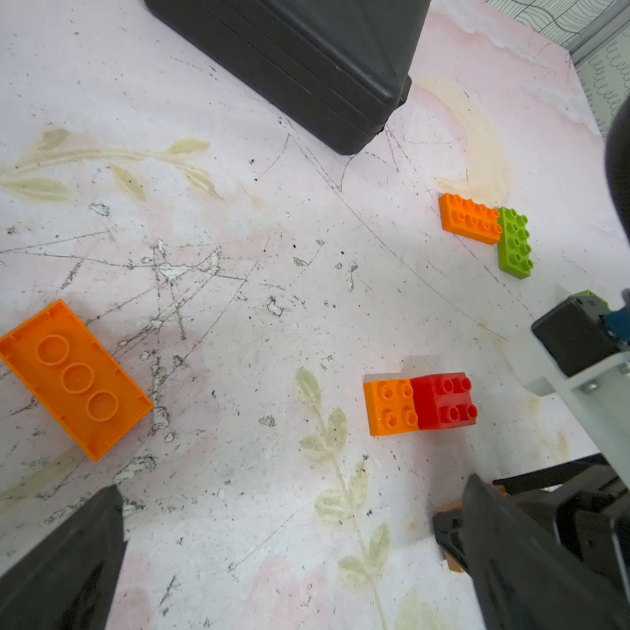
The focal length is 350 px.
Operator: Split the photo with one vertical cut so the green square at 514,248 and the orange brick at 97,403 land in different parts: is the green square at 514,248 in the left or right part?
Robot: right
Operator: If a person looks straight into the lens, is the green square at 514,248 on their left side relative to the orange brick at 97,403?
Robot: yes
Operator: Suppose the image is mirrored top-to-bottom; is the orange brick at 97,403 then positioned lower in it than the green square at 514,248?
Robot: no
